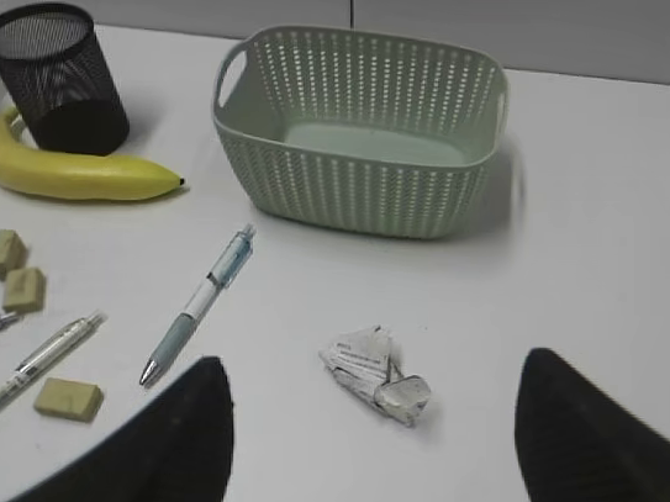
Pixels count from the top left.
> can u tell if the yellow banana at column 79, row 175 is left or right of gripper
Tell me briefly.
Hmm, left.
> Along the approach direction, how far must the gripper still advance to reach the waste paper at column 378, row 373? Use inches. Tell me briefly.
Estimated 8.7 inches.
> At what distance from the camera does the yellow banana at column 79, row 175 appear? Use inches. Tell me briefly.
Roughly 18.3 inches from the viewpoint.
